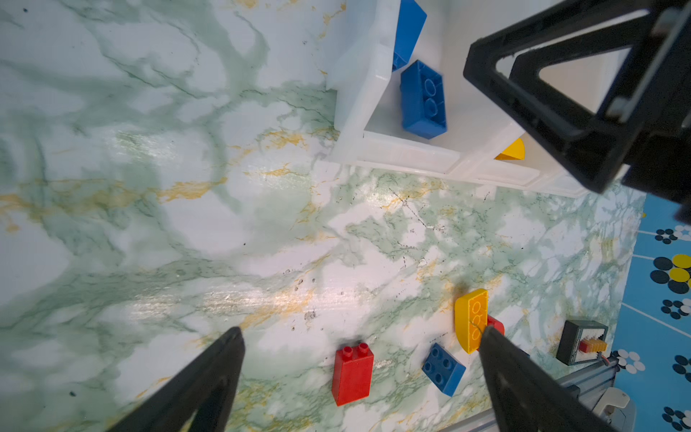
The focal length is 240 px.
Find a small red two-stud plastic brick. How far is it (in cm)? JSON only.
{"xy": [353, 366], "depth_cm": 21.3}
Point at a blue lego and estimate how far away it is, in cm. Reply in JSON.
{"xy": [442, 369], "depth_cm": 25.8}
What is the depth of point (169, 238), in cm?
15.2
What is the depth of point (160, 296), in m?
0.154
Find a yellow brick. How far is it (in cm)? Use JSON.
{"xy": [471, 305], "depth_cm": 26.8}
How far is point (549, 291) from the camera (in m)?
0.388
